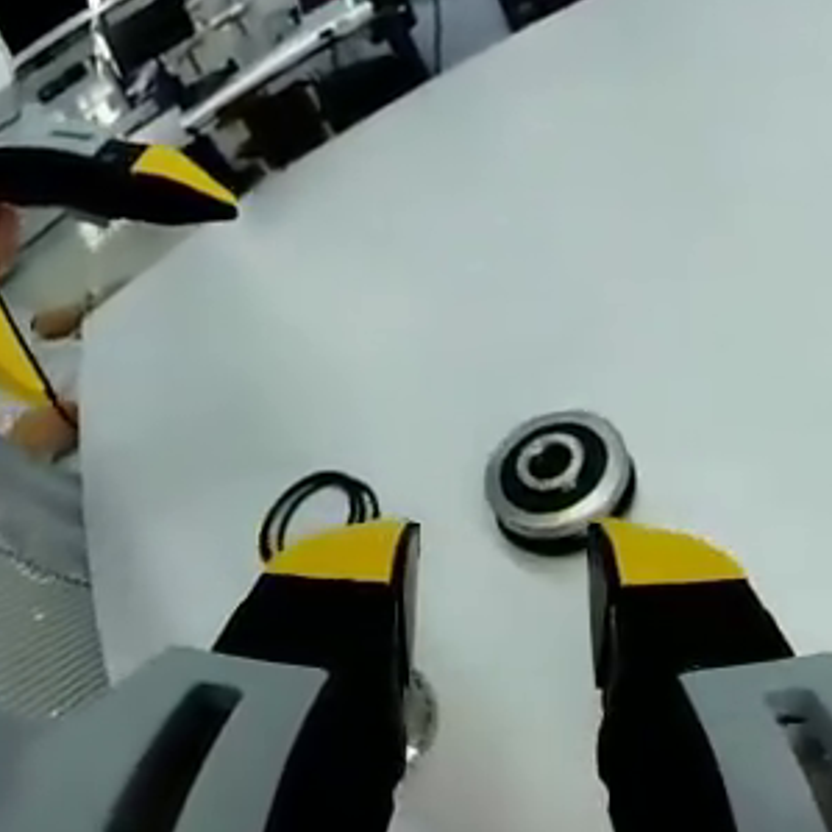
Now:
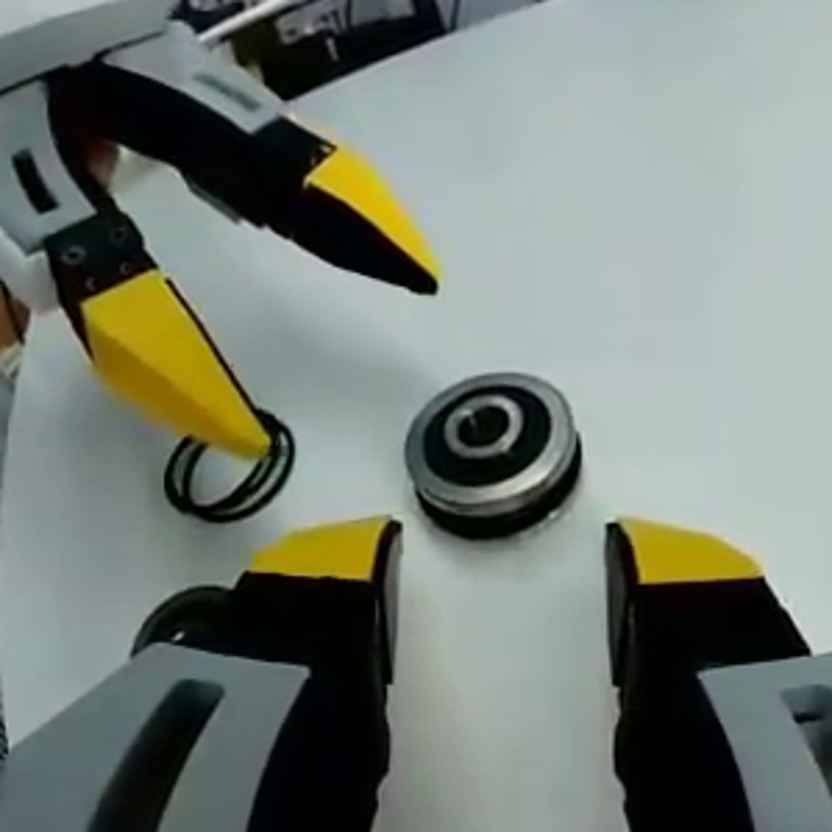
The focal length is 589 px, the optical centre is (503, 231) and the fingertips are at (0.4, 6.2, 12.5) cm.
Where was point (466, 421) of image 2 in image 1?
[534, 458]
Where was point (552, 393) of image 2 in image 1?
[604, 425]
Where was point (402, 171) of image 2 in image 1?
[403, 220]
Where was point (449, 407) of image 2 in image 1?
[517, 448]
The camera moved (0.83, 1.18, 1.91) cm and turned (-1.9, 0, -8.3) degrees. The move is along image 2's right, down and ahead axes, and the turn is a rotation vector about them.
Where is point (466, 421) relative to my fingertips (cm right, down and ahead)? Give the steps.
Match in image 1: (534, 458)
Lens distortion: small
Corrected for the turn = (534, 458) rotated by (1.9, 0, 8.3) degrees = (502, 438)
Parallax in x = 502 - 466 = 36 px
Pixels from centre = 502 - 503 = -1 px
Depth = (focal length * move right - pixels from centre * move ahead) / parallax = (589 * 0.83 - (-1) * 1.91) / 36 = (488.87 - (-1.91)) / 36 = 490.78 / 36 = 13.6 cm
Right of the camera: about -0.9 cm
Down from the camera: about 4.6 cm
From the fingertips = (right, down, depth) - fingertips = (-0.9, 4.6, 13.6) - (0.4, 6.2, 12.5) = (-1.3, -1.6, 1.1) cm
Between the fingers? maybe
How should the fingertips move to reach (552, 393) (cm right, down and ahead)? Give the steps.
Match in image 1: (604, 425)
Lens distortion: too large to triangulate
Depth: about 14.0 cm
Right of the camera: about 1.2 cm
Down from the camera: about 4.0 cm
From the fingertips = (right, down, depth) - fingertips = (1.2, 4.0, 14.0) - (0.4, 6.2, 12.5) = (0.8, -2.2, 1.5) cm
Between the fingers? no
